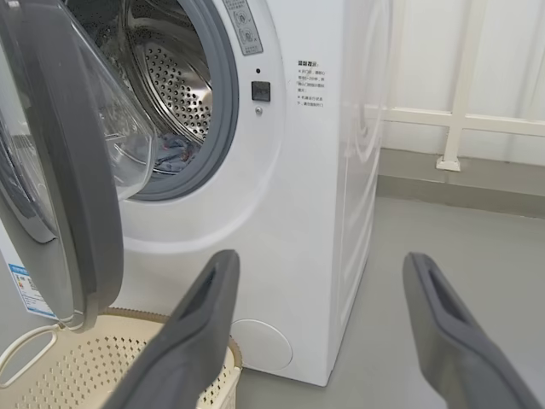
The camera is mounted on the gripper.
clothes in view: yes
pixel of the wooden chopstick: not found
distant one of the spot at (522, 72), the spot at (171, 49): the spot at (522, 72)
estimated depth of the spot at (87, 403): 0.650m
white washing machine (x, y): (310, 246)
